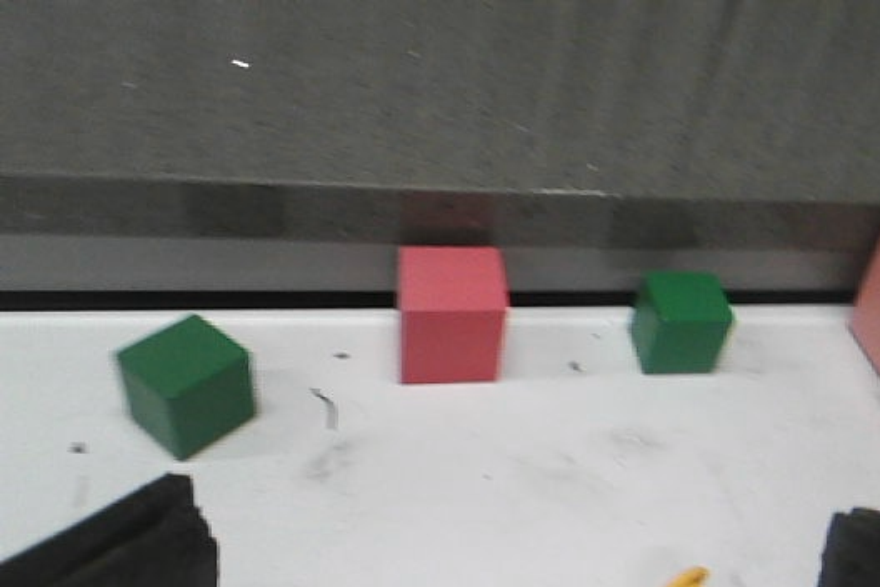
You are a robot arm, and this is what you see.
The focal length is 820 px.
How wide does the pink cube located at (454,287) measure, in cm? 6 cm
